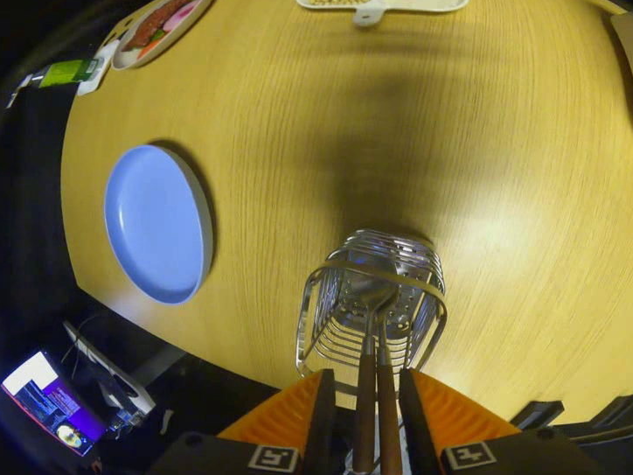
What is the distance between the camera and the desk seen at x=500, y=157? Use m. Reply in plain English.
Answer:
Seen from the camera, the desk seen at x=500, y=157 lies at a depth of 0.173 meters.
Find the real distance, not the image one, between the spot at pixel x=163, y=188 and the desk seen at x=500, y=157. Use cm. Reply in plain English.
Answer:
The distance of the spot at pixel x=163, y=188 from the desk seen at x=500, y=157 is about 34.2 centimeters.
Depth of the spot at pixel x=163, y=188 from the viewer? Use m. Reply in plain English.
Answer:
In camera coordinates, the spot at pixel x=163, y=188 has a depth of 0.305 meters.
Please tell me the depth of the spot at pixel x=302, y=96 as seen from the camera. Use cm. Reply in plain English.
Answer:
From the viewpoint of this photo, the spot at pixel x=302, y=96 is 22.3 centimeters away.
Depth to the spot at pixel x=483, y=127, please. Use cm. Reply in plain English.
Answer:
In this image, the depth of the spot at pixel x=483, y=127 is roughly 17.2 centimeters.
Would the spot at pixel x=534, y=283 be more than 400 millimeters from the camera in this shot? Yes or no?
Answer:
No
